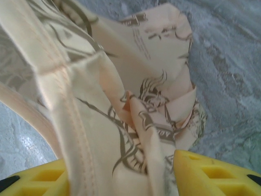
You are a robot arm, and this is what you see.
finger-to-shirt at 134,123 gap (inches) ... 2.0
